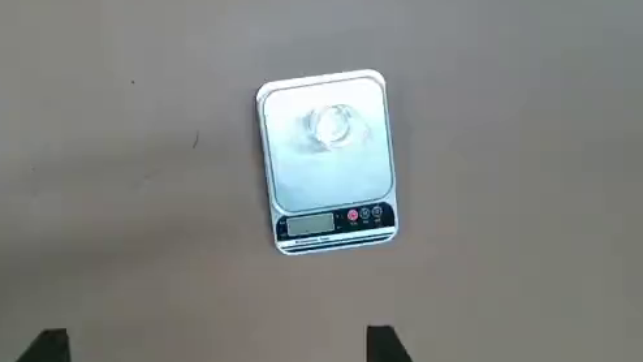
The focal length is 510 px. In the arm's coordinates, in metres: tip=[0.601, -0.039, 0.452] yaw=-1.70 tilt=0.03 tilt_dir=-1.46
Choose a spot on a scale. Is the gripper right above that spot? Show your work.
Scale: pixel (306, 177)
Going straight down, the gripper lands at: (233, 158)
Error right in the image ≈ 0.082 m
Error up in the image ≈ -0.020 m
Image right, in the arm's axes = (cos(yaw), sin(yaw)) = (cos(-1.70), sin(-1.70)) = (-0.129, -0.992)
Image up, in the arm's axes = (-sin(yaw), cos(yaw)) = (0.992, -0.129)
Move = error right * image right + error up * image up = 0.082 * (-0.129, -0.992) + (-0.020) * (0.992, -0.129) = (-0.030, -0.079) m
Goal = tip + move = (0.601, -0.039) + (-0.030, -0.079) = (0.571, -0.118) m
Length of the move = sqrt((-0.030)^2 + (-0.079)^2) = 0.085 m
Lined up (within 0.02 m)? 0.085 >= 0.02, so no
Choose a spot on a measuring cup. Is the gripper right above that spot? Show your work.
Measuring cup: pixel (333, 126)
Going straight down, the gripper lands at: (233, 158)
Error right in the image ≈ 0.112 m
Error up in the image ≈ 0.039 m
Image right, in the arm's axes = (cos(yaw), sin(yaw)) = (cos(-1.70), sin(-1.70)) = (-0.129, -0.992)
Image up, in the arm's axes = (-sin(yaw), cos(yaw)) = (0.992, -0.129)
Move = error right * image right + error up * image up = 0.112 * (-0.129, -0.992) + 0.039 * (0.992, -0.129) = (0.024, -0.116) m
Goal = tip + move = (0.601, -0.039) + (0.024, -0.116) = (0.625, -0.155) m
Length of the move = sqrt(0.024^2 + (-0.116)^2) = 0.118 m
Lined up (within 0.02 m)? 0.118 >= 0.02, so no
